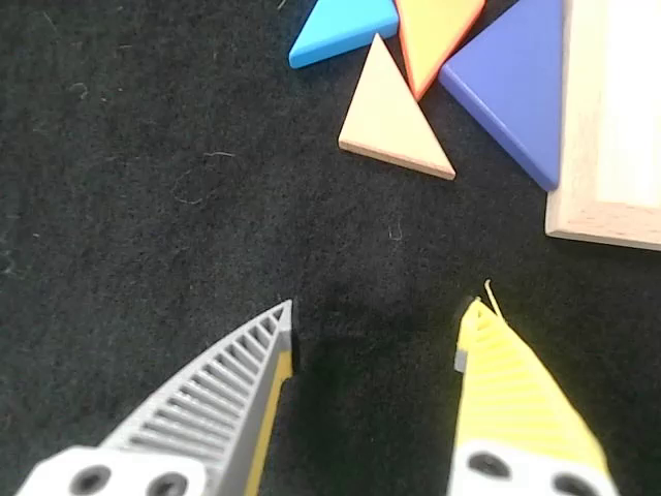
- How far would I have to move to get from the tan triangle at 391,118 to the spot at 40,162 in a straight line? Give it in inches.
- Around 4 in.
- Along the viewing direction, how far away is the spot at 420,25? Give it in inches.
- Around 5 in.
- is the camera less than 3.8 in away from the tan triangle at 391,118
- No.
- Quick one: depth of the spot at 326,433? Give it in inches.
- Around 5 in.
